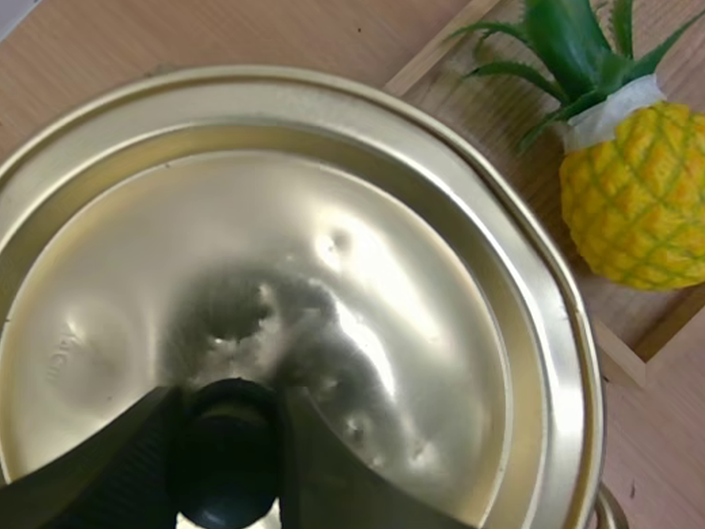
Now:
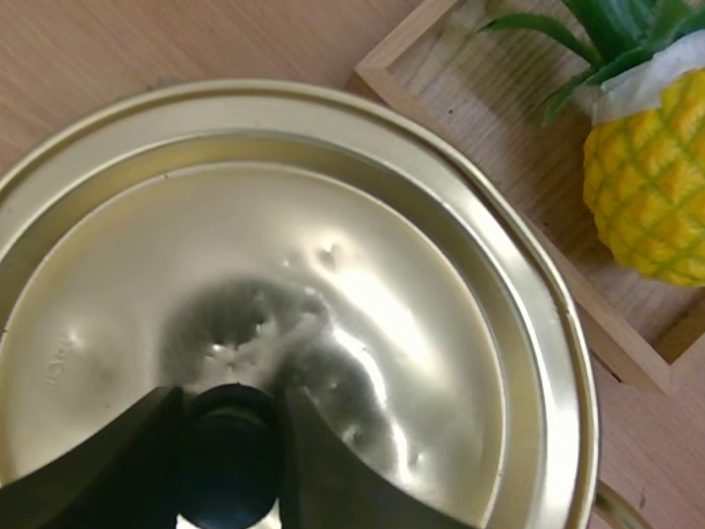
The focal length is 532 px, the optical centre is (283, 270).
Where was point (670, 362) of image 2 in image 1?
[645, 361]
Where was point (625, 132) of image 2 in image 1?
[588, 160]
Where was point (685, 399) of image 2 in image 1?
[669, 398]
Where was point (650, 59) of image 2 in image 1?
[605, 99]
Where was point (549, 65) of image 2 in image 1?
[530, 104]
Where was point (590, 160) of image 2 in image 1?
[564, 184]
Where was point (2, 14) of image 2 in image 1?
[69, 72]
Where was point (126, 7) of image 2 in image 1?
[170, 63]
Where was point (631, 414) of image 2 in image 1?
[618, 411]
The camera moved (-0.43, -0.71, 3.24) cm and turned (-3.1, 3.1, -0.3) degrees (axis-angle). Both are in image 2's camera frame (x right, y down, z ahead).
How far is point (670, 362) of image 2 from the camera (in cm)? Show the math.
Same point in image 1: (645, 361)
Lens distortion: small
Corrected for the turn = (645, 361) rotated by (3.1, -3.1, 0.3) degrees = (601, 331)
Shift in x = 601 - 670 = -69 px
Pixels from centre = 601 - 283 = 318 px
Depth = (focal length * move right - pixels from centre * move ahead) / shift = (532 * (-0.43) - 318 * 3.24) / (-69) = (-228.76 - 1030.32) / (-69) = -1259.08 / (-69) = 18.2 cm
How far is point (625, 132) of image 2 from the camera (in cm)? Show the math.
Same point in image 1: (588, 160)
Lens distortion: small
Corrected for the turn = (588, 160) rotated by (3.1, -3.1, 0.3) degrees = (555, 135)
Shift in x = 555 - 625 = -70 px
Pixels from centre = 555 - 283 = 272 px
Depth = (focal length * move right - pixels from centre * move ahead) / shift = (532 * (-0.43) - 272 * 3.24) / (-70) = (-228.76 - 881.28) / (-70) = -1110.04 / (-70) = 15.9 cm
